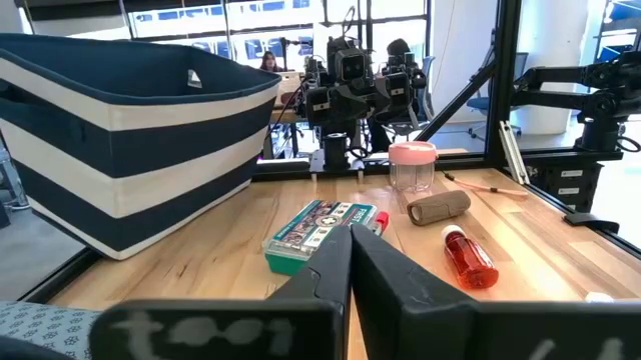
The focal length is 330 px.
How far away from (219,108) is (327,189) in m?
0.315

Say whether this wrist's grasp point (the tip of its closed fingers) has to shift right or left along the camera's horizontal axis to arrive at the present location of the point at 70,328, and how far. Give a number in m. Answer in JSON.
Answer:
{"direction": "left", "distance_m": 0.227}

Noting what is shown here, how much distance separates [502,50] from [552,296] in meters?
0.516

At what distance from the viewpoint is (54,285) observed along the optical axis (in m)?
0.409

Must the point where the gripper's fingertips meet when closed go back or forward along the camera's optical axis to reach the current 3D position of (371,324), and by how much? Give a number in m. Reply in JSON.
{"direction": "back", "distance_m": 0.029}

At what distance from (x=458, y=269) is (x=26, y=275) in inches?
105.06

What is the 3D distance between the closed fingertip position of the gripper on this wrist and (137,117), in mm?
322

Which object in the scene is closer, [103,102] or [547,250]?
[103,102]

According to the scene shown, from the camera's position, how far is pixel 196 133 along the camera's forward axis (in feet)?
1.430

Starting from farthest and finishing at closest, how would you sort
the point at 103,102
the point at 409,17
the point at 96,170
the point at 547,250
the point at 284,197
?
the point at 409,17, the point at 284,197, the point at 547,250, the point at 96,170, the point at 103,102

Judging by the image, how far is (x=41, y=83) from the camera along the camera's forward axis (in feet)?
1.085

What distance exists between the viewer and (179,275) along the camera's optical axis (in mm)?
432

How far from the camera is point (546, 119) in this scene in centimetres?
363.3

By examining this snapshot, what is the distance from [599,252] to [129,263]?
2.093 feet

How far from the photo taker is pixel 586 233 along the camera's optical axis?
45.6 centimetres

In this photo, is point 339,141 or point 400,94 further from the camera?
point 339,141

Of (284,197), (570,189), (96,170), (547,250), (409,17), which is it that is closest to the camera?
(96,170)

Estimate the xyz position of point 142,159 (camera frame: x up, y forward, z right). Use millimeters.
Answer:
(29, 387, -216)

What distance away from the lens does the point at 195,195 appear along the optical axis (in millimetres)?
532

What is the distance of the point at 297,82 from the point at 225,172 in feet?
6.041

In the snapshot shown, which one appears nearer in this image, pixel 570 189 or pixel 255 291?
pixel 255 291

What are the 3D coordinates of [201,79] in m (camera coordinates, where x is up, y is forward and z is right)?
(0.205, 0.638, -0.239)

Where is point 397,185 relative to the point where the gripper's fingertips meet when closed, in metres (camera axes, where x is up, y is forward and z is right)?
(0.015, 0.544, 0.140)

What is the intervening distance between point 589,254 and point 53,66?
0.764 metres

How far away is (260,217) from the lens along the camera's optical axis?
58.5 cm

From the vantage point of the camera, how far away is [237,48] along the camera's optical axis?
4.586 m

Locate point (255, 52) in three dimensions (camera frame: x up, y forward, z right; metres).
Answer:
(1.862, 4.594, -0.949)
